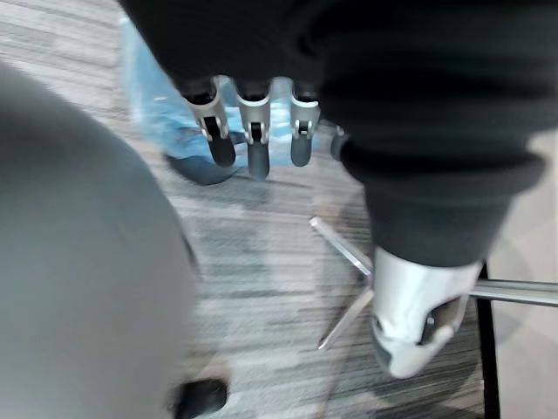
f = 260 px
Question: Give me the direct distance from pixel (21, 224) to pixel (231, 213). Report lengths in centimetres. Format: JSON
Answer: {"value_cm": 49.6}

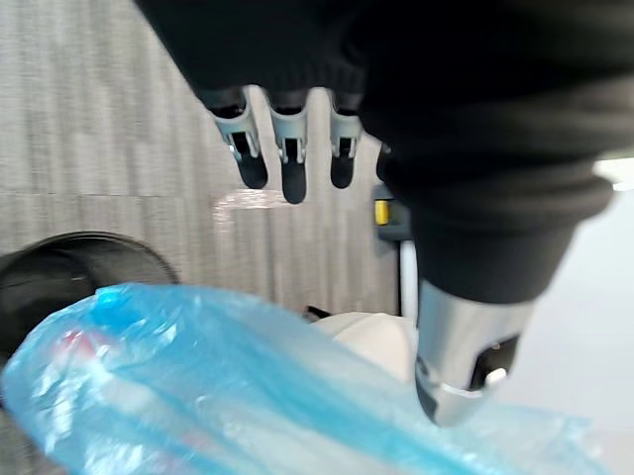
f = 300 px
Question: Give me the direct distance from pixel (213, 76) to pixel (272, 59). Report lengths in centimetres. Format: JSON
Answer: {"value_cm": 2.1}

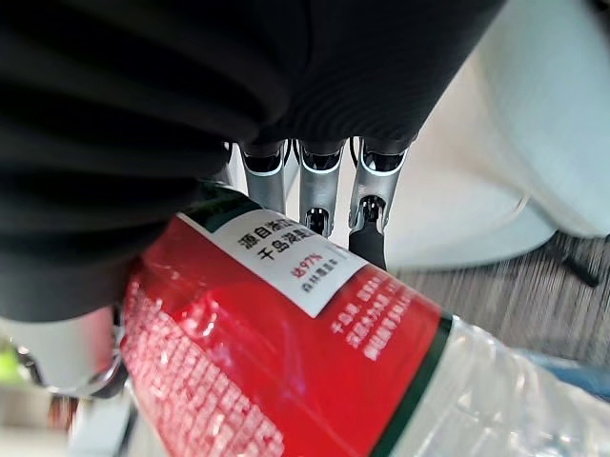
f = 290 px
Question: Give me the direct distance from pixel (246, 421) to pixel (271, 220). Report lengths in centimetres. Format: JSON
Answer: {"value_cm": 5.1}

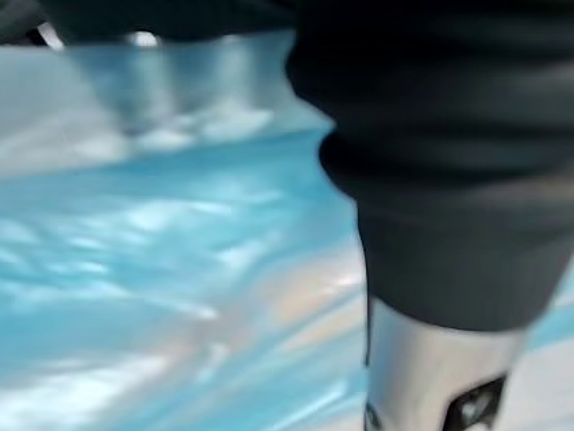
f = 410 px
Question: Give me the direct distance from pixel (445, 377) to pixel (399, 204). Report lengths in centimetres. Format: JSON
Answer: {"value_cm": 5.0}

